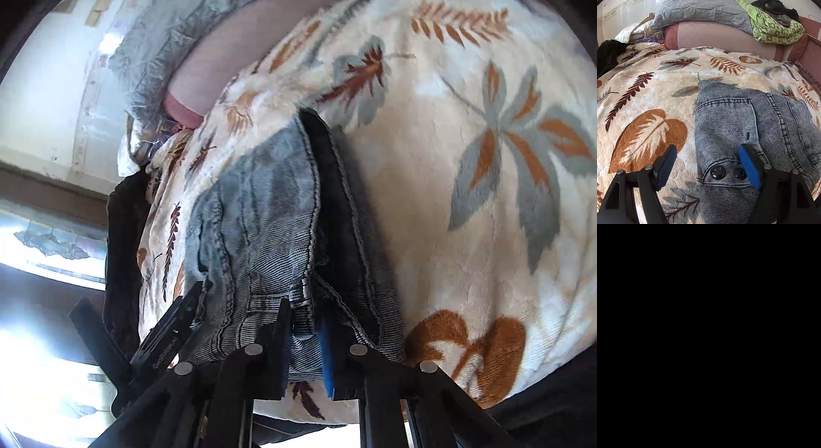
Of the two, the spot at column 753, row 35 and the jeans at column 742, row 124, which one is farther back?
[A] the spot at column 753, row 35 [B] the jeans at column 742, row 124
A
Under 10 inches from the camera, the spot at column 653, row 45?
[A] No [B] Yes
A
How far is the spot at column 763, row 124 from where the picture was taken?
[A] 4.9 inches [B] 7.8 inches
A
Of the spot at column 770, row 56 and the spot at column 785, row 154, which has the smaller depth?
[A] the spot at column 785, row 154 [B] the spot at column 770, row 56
A
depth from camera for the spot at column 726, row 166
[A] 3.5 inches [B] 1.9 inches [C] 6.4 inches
A
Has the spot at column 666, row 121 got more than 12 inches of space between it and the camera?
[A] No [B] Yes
A
